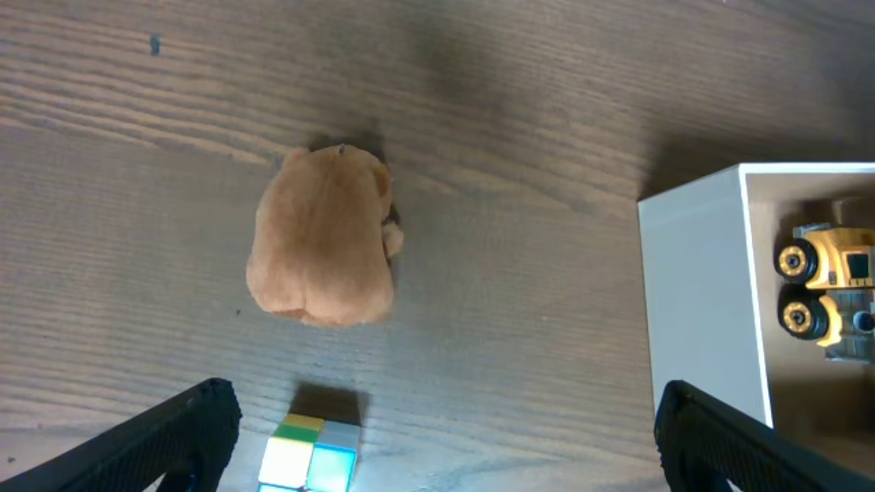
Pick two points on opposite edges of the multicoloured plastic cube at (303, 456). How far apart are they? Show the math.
True size: about 5.2 cm
Opposite edges: (265, 450), (355, 466)
Apparent size = sqrt((355 - 265)^2 + (466 - 450)^2) = 91 px
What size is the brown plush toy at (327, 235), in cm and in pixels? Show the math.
True size: about 10.4 cm
Opposite edges: (313, 324), (342, 145)
Apparent size = sqrt((342 - 313)^2 + (324 - 145)^2) = 181 px
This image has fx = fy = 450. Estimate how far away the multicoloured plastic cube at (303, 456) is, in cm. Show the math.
Depth = focal length * true size / apparent size = 450 * 5.2 / 91 = 25.7 cm
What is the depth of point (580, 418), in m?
0.323
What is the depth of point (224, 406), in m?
0.095
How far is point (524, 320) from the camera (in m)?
0.326
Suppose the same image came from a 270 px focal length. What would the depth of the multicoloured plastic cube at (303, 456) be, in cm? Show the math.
Depth = focal length * true size / apparent size = 270 * 5.2 / 91 = 15.4 cm
